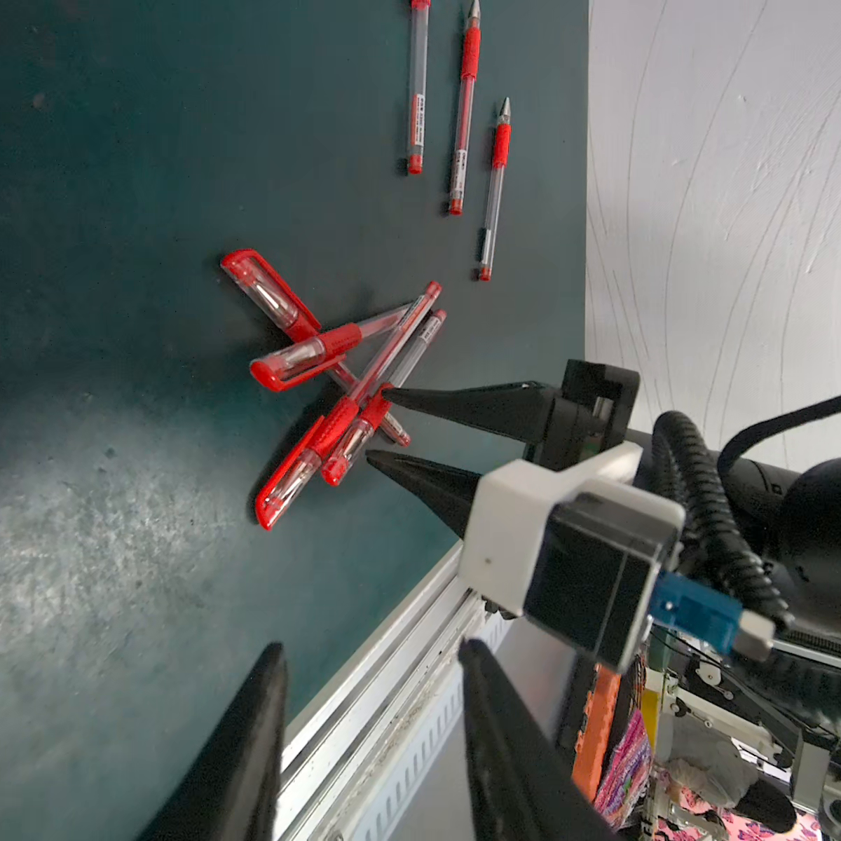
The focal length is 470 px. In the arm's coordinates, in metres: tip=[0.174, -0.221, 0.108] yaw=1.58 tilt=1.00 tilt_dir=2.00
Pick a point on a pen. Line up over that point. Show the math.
Pen: at (504, 118)
Where the gripper would land: (119, 549)
Error right in the image ≈ 0.301 m
Error up in the image ≈ 0.224 m
Image right, in the arm's axes = (cos(yaw), sin(yaw)) = (cos(1.58), sin(1.58)) = (-0.009, 1.000)
Image up, in the arm's axes = (-sin(yaw), cos(yaw)) = (-1.000, -0.009)
Move = error right * image right + error up * image up = 0.301 * (-0.009, 1.000) + 0.224 * (-1.000, -0.009) = (-0.227, 0.299) m
New position = tip + move = (0.174, -0.221) + (-0.227, 0.299) = (-0.053, 0.078) m
Distance to move = sqrt((-0.227)^2 + 0.299^2) = 0.375 m
Lined up before the move (within 0.02 m)? 0.375 >= 0.02, so no
